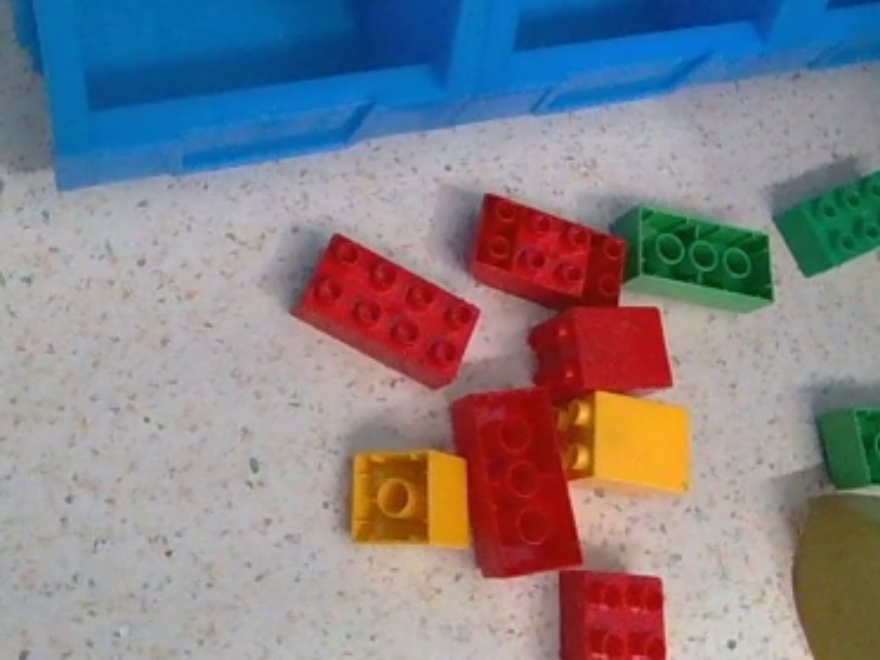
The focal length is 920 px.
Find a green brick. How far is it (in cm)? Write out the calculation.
Position in the image: (687, 260)
Opposite edges: (684, 301), (701, 220)
Span in the image = √((701 - 684)² + (301 - 220)²) = 83 px
Real span ≈ 3.5 cm
Depth = focal length × real span / span in the image = 920 × 3.5 / 83 = 38.8 cm
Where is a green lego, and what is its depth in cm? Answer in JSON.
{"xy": [876, 444], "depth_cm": 37.8}
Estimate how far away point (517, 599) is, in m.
0.334
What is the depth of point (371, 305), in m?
0.339
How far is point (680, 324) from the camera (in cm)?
39.3
